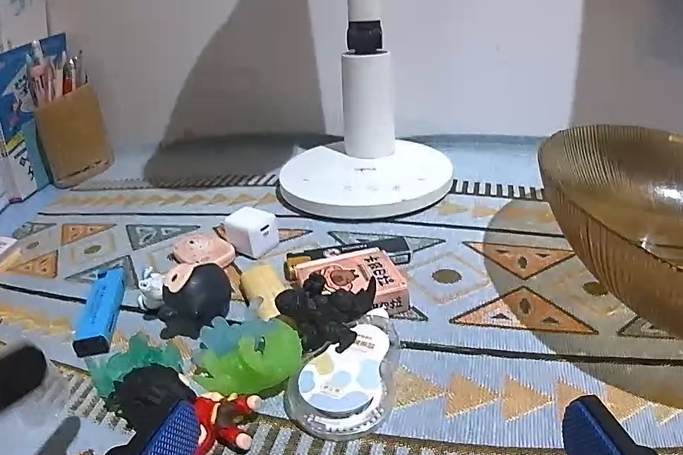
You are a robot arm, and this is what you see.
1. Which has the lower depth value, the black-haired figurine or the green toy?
green toy
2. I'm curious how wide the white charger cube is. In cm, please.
3.8
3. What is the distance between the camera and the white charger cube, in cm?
28.7
